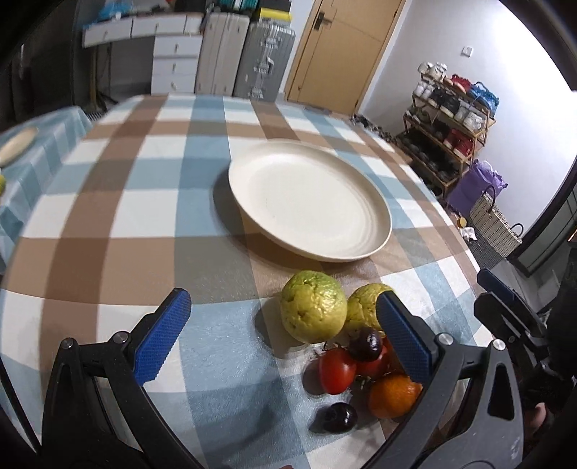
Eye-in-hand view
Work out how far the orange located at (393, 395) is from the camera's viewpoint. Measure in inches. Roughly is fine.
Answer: 5 inches
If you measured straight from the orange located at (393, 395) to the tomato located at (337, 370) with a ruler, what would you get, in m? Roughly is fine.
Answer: 0.05 meters
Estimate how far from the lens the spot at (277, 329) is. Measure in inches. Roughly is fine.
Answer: 7 inches
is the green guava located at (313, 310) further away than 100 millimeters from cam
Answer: Yes
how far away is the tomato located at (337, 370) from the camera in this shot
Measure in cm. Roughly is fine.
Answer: 14 centimeters
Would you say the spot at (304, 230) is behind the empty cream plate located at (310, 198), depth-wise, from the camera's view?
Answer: No
